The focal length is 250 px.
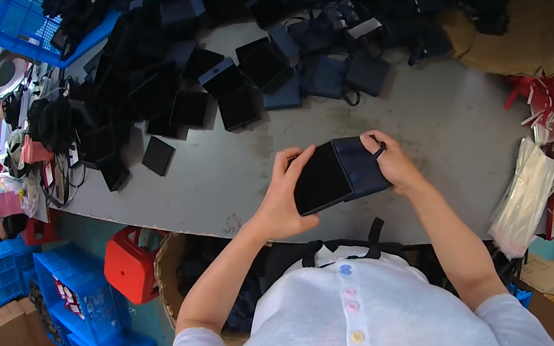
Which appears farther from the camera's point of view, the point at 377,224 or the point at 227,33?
the point at 227,33

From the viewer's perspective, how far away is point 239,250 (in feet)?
1.105

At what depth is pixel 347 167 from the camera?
341 mm

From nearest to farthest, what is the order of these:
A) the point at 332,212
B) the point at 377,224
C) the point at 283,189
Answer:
the point at 283,189
the point at 377,224
the point at 332,212

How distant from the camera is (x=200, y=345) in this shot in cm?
24.2

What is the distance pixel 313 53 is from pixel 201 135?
341mm

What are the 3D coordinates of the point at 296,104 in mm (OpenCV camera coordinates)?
(43, -161, 559)

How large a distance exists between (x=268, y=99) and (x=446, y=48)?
514mm

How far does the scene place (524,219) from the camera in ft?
1.471

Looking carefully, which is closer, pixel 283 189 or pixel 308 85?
pixel 283 189

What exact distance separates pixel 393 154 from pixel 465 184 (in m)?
0.375

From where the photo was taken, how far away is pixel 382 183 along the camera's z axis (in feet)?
1.165

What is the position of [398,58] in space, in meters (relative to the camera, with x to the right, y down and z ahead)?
(0.304, -0.308, 0.532)

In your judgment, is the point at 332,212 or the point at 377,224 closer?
the point at 377,224

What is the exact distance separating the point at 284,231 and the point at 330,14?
0.488 metres

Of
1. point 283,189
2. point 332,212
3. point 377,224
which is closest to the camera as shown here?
point 283,189

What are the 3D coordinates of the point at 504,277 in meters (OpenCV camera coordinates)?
(0.845, 0.398, 0.555)

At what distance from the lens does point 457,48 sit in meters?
0.479

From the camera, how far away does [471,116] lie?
1.701 ft

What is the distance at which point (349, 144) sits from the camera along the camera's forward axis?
1.200 ft

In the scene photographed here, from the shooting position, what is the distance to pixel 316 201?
1.152ft

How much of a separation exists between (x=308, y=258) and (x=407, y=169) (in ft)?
0.729

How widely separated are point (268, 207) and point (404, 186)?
0.208m
